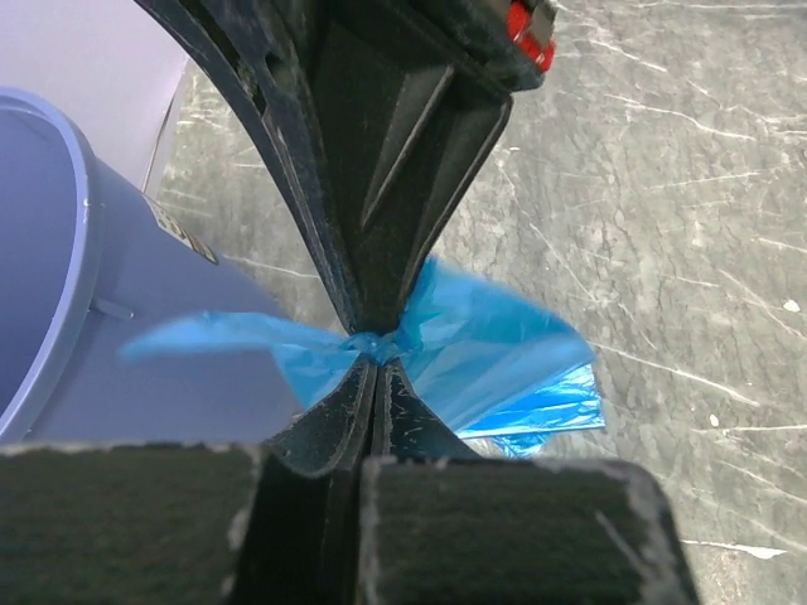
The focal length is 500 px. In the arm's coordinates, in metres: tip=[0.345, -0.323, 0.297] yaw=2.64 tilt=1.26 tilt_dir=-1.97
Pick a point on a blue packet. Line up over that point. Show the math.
Blue packet: at (497, 364)
Where the gripper would land: (503, 445)
Gap right in the picture ≈ 0.029 m
Gap up in the picture ≈ 0.008 m
Picture right, in the arm's axes = (cos(yaw), sin(yaw)) = (cos(2.64), sin(2.64)) = (-0.877, 0.481)
Picture up, in the arm's axes = (-sin(yaw), cos(yaw)) = (-0.481, -0.877)
Move = gap right × picture right + gap up × picture up = 0.029 × (-0.877, 0.481) + 0.008 × (-0.481, -0.877) = (-0.029, 0.007) m
Target = tip + move = (0.345, -0.323) + (-0.029, 0.007) = (0.316, -0.316) m
Length of the move = √((-0.029)² + 0.007²) = 0.030 m
Lined up to begin with (within 0.02 m)? 0.030 ≥ 0.02, so no
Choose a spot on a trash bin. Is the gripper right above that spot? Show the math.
Trash bin: at (98, 265)
Where the gripper would land: (503, 445)
Gap right in the picture ≈ -0.138 m
Gap up in the picture ≈ 0.057 m
Picture right, in the arm's axes = (cos(yaw), sin(yaw)) = (cos(2.64), sin(2.64)) = (-0.877, 0.481)
Picture up, in the arm's axes = (-sin(yaw), cos(yaw)) = (-0.481, -0.877)
Move = gap right × picture right + gap up × picture up = -0.138 × (-0.877, 0.481) + 0.057 × (-0.481, -0.877) = (0.094, -0.116) m
Target = tip + move = (0.345, -0.323) + (0.094, -0.116) = (0.439, -0.439) m
Length of the move = √(0.094² + (-0.116)²) = 0.149 m
Lined up (within 0.02 m)? 0.149 ≥ 0.02, so no
